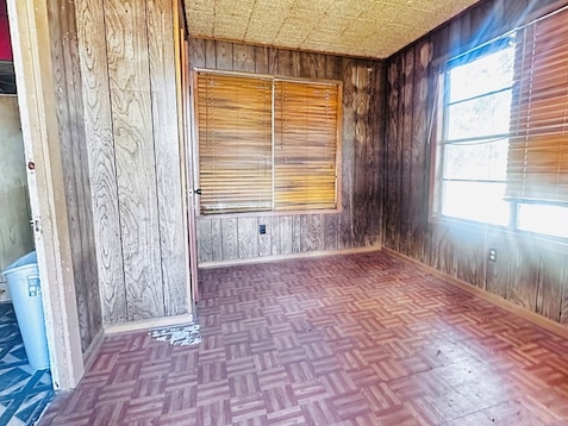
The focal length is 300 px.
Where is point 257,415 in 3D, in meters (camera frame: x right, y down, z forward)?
(-0.12, 0.99, 1.54)

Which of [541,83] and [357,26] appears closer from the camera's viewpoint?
[541,83]

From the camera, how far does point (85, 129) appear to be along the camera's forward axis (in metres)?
2.15

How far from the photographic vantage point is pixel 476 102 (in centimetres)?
274

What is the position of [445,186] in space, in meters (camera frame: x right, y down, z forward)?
(1.79, -0.30, 3.17)

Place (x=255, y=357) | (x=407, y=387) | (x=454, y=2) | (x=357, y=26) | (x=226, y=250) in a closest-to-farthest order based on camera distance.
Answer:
(x=407, y=387) → (x=255, y=357) → (x=454, y=2) → (x=357, y=26) → (x=226, y=250)

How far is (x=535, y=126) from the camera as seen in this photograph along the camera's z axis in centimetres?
215

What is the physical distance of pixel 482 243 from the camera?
2.71 m

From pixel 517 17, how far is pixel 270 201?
3081mm

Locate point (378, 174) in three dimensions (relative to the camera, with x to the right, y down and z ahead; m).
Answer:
(1.37, -0.57, 4.24)

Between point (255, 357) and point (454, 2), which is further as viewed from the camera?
point (454, 2)

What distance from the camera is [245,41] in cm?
355

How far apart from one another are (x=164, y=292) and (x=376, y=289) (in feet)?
6.33

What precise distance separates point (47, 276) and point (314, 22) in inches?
120

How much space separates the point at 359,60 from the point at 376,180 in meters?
1.66

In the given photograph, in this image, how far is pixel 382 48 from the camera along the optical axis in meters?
3.59

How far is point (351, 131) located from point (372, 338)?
282 centimetres

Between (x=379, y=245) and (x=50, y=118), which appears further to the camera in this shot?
(x=379, y=245)

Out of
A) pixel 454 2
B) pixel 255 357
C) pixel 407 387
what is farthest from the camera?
pixel 454 2

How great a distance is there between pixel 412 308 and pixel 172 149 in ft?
7.74

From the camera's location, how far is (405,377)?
1.74 m

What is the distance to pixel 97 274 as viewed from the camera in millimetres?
2280

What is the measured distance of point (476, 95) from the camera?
2.73 m
